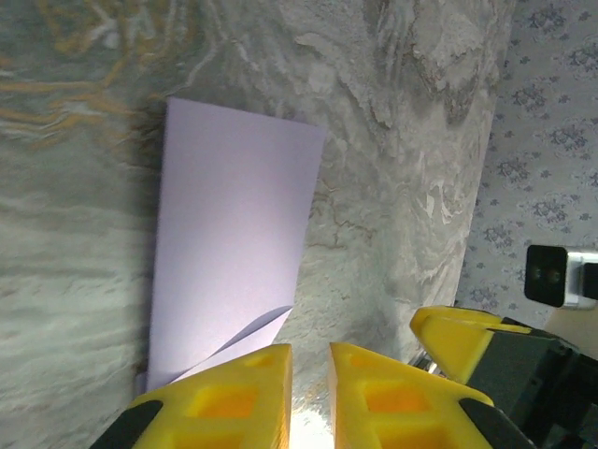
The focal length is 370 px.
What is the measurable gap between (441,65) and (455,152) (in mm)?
124

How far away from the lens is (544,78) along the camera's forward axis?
0.553 m

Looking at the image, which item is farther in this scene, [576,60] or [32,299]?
[576,60]

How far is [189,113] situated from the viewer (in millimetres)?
126

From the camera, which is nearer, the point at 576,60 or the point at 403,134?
the point at 403,134

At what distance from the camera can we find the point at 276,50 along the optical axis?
157 mm

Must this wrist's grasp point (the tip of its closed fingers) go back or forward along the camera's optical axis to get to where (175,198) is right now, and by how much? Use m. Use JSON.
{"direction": "forward", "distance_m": 0.037}

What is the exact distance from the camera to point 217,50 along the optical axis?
133mm

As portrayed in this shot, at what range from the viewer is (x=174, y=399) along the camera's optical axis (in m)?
0.064

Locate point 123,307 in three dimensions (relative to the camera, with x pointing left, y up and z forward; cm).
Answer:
(6.2, -2.8, 12.6)

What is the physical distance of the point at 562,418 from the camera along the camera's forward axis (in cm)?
20.1

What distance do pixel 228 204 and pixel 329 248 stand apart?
0.316 ft

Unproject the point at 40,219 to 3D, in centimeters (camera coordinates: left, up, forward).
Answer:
(7.2, 0.2, 10.0)

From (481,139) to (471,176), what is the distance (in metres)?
0.054

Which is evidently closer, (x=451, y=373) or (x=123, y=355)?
(x=123, y=355)

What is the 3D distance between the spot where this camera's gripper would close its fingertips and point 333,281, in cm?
15.3

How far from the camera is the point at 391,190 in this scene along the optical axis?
291mm

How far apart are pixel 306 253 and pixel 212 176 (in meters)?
0.088

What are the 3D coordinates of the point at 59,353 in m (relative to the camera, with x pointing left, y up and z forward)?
(0.075, -0.039, 0.112)

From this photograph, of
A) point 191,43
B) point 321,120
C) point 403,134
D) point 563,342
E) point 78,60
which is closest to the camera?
point 78,60

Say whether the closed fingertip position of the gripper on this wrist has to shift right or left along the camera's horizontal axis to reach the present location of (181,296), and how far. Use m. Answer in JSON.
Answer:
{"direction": "left", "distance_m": 0.049}

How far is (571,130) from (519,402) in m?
0.493

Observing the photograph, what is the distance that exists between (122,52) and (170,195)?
4.6 centimetres

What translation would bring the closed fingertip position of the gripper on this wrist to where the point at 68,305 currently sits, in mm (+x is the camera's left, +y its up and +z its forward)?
(73, 11, 18)

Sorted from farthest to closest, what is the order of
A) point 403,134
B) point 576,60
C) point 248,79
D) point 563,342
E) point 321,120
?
1. point 576,60
2. point 403,134
3. point 563,342
4. point 321,120
5. point 248,79

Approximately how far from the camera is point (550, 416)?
0.679 ft

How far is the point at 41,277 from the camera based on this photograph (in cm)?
10.3
